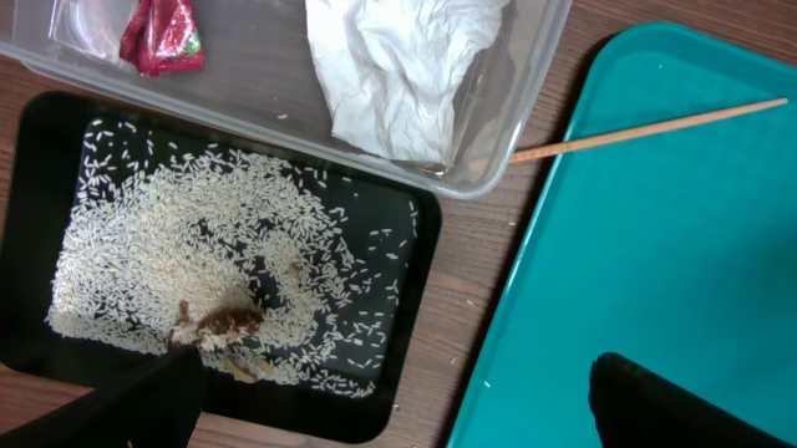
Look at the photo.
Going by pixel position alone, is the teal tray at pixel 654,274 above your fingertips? Yes.
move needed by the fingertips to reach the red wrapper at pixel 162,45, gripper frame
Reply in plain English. Estimate: 15.5 centimeters left, 6.3 centimeters up and 21.5 centimeters forward.
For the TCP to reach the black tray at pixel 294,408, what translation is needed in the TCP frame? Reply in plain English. To get to the black tray at pixel 294,408: 8.2 centimeters left, 19.6 centimeters down and 14.9 centimeters forward.
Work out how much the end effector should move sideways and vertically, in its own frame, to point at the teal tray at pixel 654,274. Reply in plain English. The in-plane displacement from the gripper axis to the teal tray at pixel 654,274 amounts to 19.7 centimeters right and 9.8 centimeters down.
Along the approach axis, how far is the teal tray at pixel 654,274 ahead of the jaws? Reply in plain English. Around 19.1 centimeters to go.
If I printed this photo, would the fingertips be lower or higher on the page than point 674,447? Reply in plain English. In the photo, the fingertips appear higher than point 674,447.
